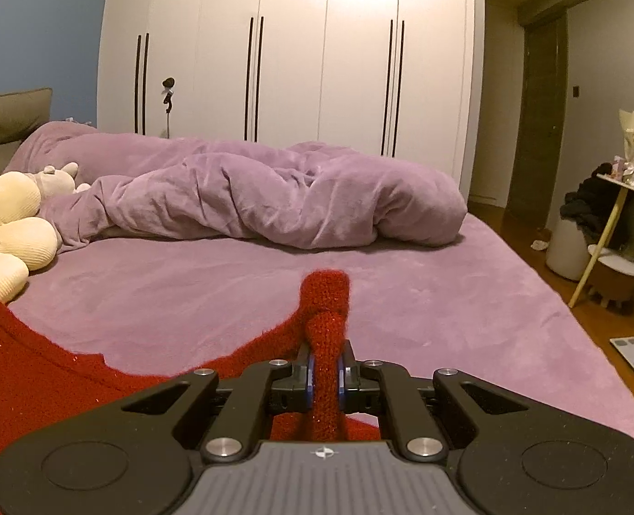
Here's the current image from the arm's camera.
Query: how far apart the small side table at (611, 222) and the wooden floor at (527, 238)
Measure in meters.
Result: Approximately 1.318 m.
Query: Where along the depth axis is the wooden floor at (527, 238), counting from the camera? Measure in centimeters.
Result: Roughly 249.9 cm.
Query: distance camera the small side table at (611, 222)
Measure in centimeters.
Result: Depth: 122.1 cm.
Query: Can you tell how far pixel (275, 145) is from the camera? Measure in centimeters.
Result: 190.6 cm.
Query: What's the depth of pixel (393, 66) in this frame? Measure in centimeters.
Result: I'd estimate 163.7 cm.
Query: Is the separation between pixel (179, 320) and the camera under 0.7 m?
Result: yes
